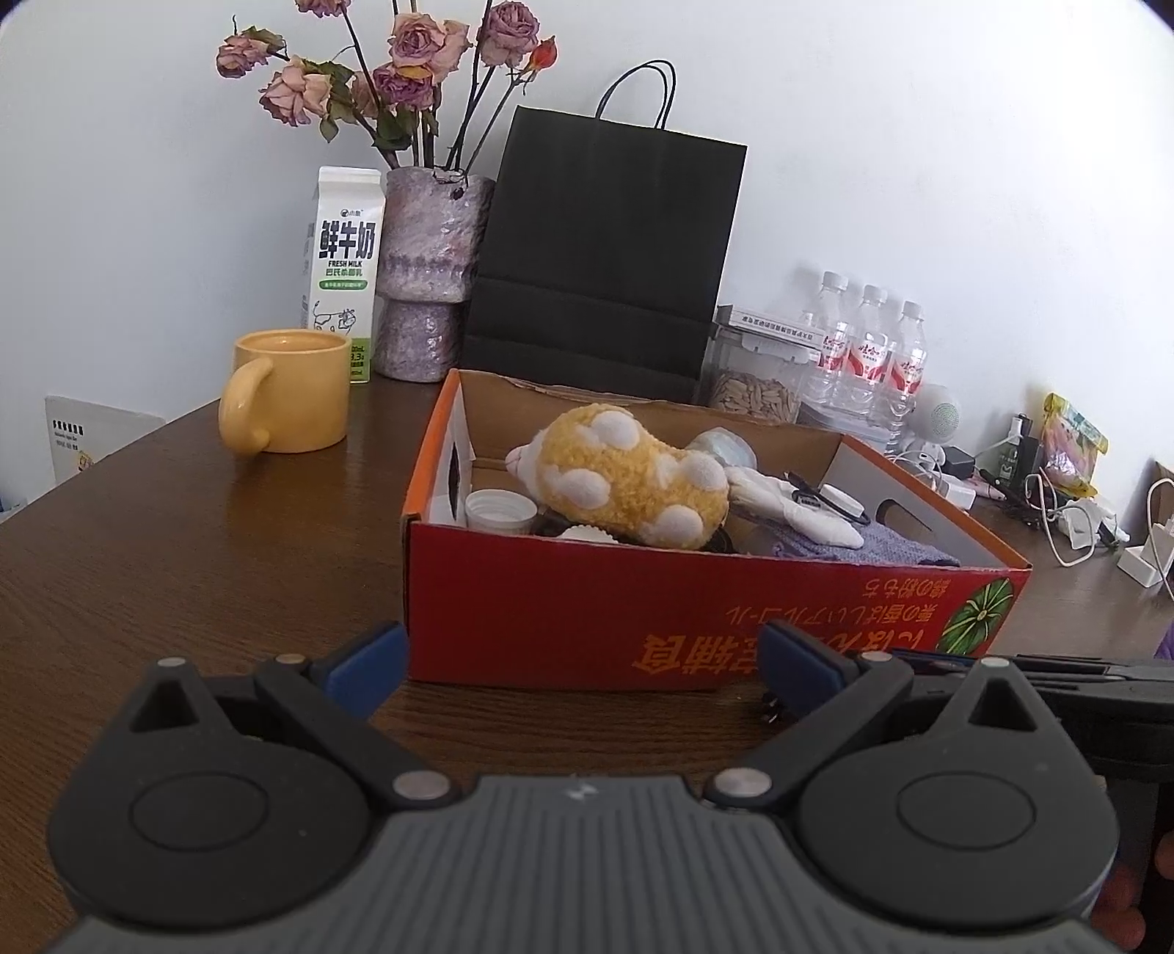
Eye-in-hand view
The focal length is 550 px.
> With the origin at the yellow spotted plush toy and x increasing to the left in the image, is the yellow mug's x coordinate negative or positive?
positive
> Which side, left or right, should the arm veer to deliberately nudge the yellow mug?
left
